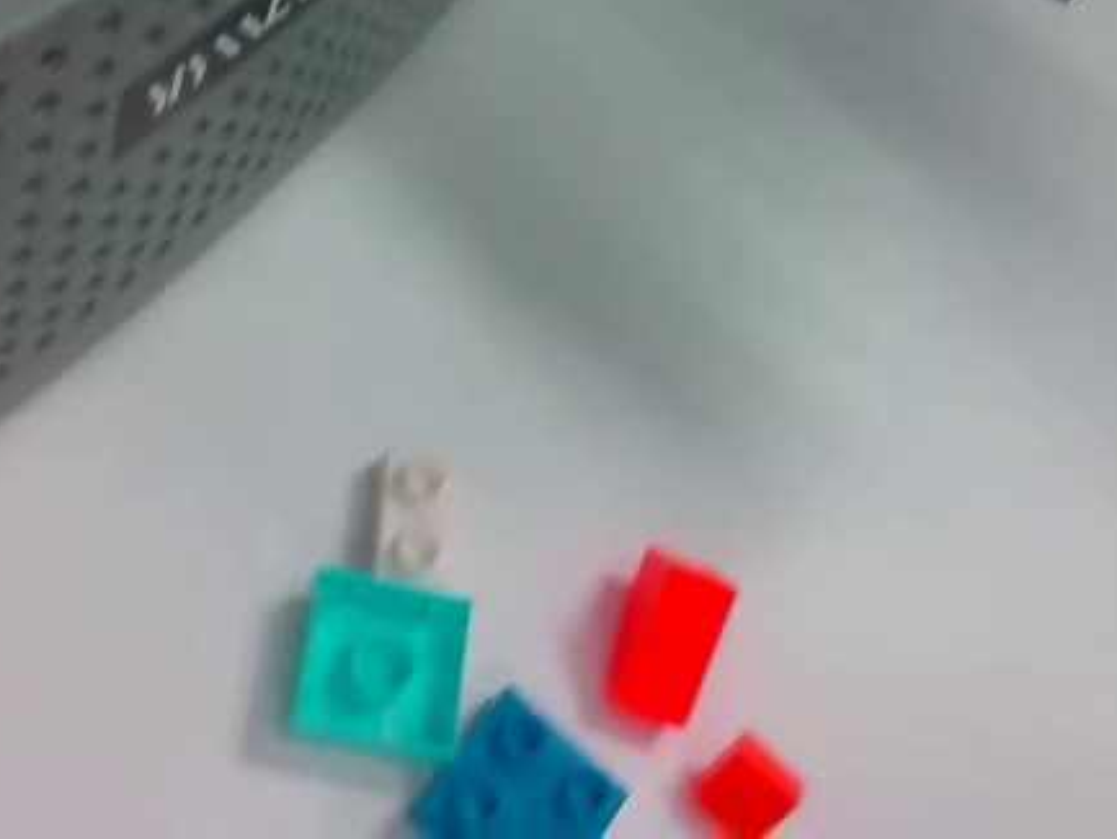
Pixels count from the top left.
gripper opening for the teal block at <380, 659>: 3.2 centimeters
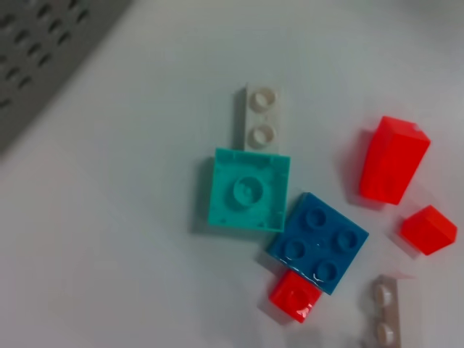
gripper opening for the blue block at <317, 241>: 3.2 centimeters
